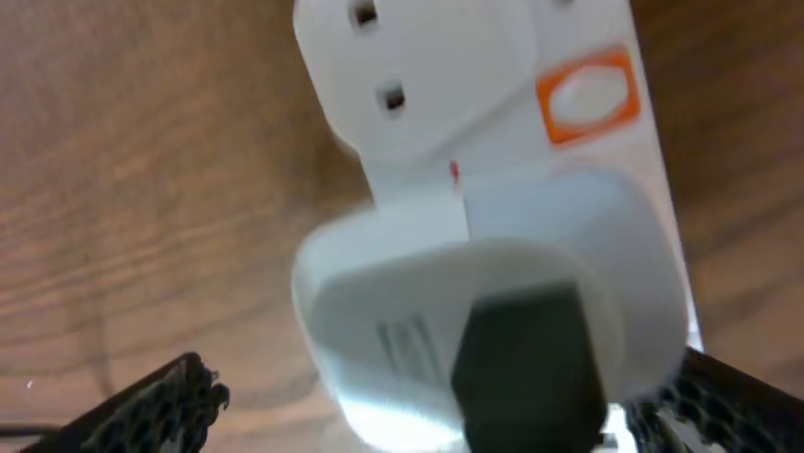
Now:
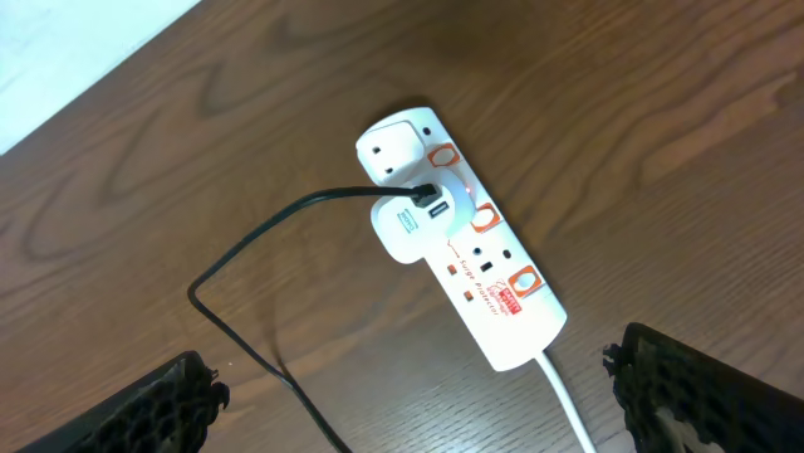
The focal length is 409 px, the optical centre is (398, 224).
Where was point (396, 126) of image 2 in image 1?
out of view
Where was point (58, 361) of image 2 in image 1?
out of view
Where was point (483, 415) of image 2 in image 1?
out of view
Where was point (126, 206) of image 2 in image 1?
out of view
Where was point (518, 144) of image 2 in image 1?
out of view
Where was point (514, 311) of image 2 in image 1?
out of view
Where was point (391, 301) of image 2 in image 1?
hidden
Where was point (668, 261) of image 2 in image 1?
out of view
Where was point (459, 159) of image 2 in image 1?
[637, 116]
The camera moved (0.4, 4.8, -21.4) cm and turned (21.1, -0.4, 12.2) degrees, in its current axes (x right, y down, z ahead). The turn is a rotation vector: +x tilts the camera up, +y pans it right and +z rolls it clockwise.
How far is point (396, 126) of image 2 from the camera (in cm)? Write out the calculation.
In image 1: out of view, so can't triangulate
Depth ≈ 30.7 cm
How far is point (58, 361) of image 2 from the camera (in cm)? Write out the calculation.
In image 1: out of view, so can't triangulate
Depth ≈ 39.3 cm
